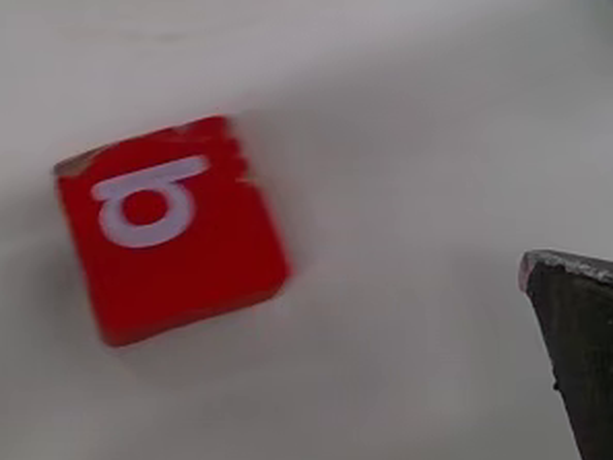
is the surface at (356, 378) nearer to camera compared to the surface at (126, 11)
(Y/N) Y
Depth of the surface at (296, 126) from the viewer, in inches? About 5.6 inches from the camera.
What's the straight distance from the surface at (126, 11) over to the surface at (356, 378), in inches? approx 3.1 inches
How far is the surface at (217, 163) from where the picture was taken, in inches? Roughly 5.0 inches.
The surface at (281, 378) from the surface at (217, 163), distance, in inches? Just about 1.4 inches.
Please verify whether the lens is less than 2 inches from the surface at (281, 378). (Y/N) N
